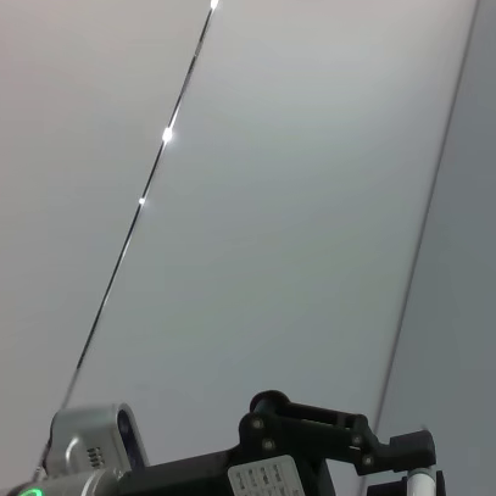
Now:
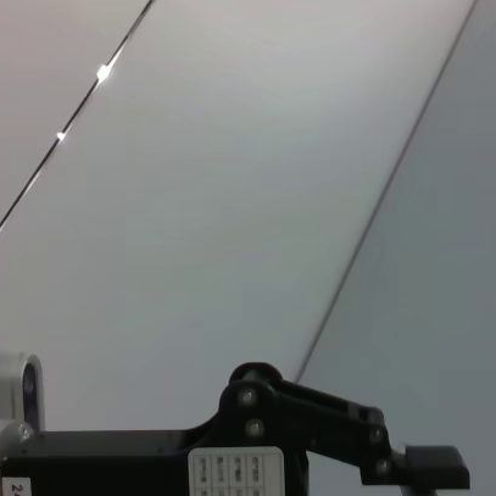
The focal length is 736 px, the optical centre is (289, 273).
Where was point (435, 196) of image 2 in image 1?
[474, 194]
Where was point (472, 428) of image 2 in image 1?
out of view
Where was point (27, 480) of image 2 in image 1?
out of view
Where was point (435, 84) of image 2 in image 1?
[456, 88]
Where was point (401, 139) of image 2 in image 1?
[434, 147]
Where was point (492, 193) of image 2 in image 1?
out of view
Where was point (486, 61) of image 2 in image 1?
out of view
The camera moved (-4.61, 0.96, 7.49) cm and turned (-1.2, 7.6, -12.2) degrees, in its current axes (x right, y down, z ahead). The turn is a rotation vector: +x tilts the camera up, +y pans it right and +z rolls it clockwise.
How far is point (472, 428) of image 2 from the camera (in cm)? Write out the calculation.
Same point in image 1: out of view, so can't triangulate
Depth ≈ 63.5 cm
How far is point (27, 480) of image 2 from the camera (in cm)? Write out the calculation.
Same point in image 1: out of view, so can't triangulate
Depth ≈ 20.3 cm
